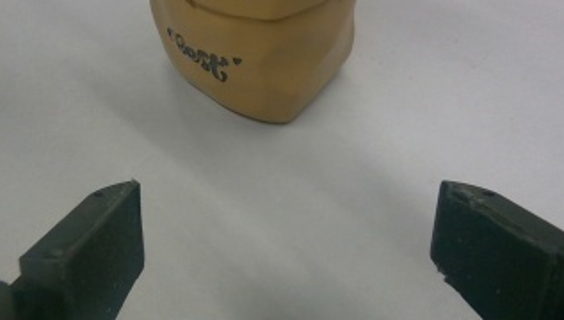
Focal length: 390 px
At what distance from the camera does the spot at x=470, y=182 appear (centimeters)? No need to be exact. I'd estimate 16 centimeters.
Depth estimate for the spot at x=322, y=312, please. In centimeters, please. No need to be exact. The camera is 13 centimeters from the spot at x=322, y=312.
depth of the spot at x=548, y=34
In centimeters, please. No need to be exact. The spot at x=548, y=34 sits about 19 centimeters away.
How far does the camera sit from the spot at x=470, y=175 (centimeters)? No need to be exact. Roughly 16 centimeters.
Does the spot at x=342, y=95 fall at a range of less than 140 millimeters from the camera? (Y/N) N
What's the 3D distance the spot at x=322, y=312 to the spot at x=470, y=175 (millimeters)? Estimated: 80 millimeters.
